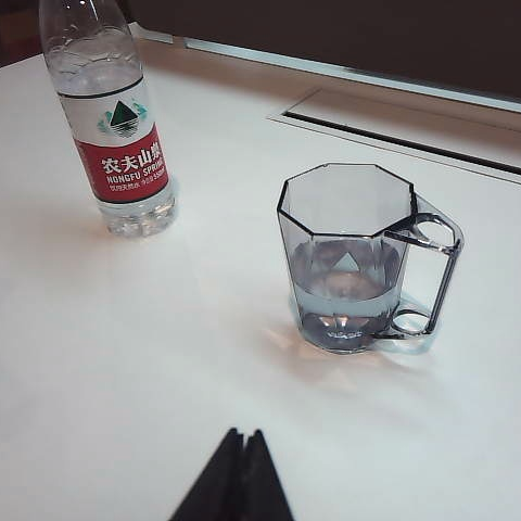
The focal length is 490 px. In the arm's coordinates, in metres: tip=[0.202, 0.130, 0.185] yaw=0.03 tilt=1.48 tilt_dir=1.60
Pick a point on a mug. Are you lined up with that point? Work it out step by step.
Mug: at (358, 255)
Spot straight below the gripper: below the picture
Error right in the picture ≈ 0.039 m
Error up in the picture ≈ 0.160 m
Picture right, in the arm's axes = (cos(yaw), sin(yaw)) = (cos(0.03), sin(0.03)) = (1.000, 0.030)
Picture up, in the arm's axes = (-sin(yaw), cos(yaw)) = (-0.030, 1.000)
Move = error right × picture right + error up × picture up = 0.039 × (1.000, 0.030) + 0.160 × (-0.030, 1.000) = (0.034, 0.161) m
Goal = tip + move = (0.202, 0.130) + (0.034, 0.161) = (0.236, 0.291) m
Length of the move = √(0.034² + 0.161²) = 0.165 m
Lined up (within 0.02 m)? 0.165 ≥ 0.02, so no
